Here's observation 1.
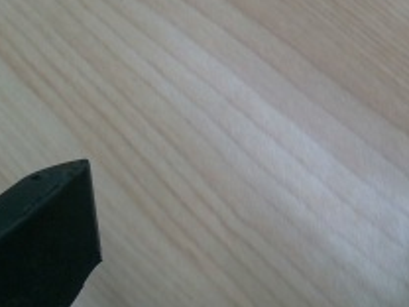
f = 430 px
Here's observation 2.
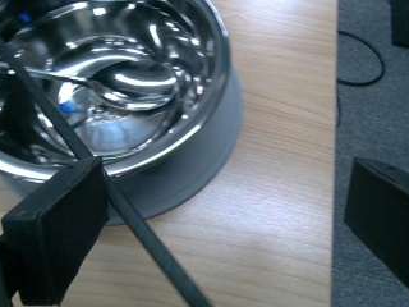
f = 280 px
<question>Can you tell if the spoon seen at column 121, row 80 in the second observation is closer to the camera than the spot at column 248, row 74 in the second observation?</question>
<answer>Yes.</answer>
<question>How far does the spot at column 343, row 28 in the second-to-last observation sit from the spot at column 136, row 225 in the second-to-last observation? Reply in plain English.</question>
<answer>Measured point to point, the spot at column 136, row 225 in the second-to-last observation and the spot at column 343, row 28 in the second-to-last observation are 9.9 centimeters apart.</answer>
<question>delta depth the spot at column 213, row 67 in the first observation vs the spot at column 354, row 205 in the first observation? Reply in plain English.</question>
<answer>From the viewpoint, the spot at column 213, row 67 in the first observation is farther than the spot at column 354, row 205 in the first observation by approximately 2.8 centimeters.</answer>
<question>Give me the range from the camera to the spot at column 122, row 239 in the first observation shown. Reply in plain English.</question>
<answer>Looking through the camera, the spot at column 122, row 239 in the first observation shown is about 13.8 centimeters away.</answer>
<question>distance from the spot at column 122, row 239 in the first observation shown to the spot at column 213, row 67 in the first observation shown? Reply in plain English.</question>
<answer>distance from the spot at column 122, row 239 in the first observation shown to the spot at column 213, row 67 in the first observation shown is roughly 6.6 centimeters</answer>
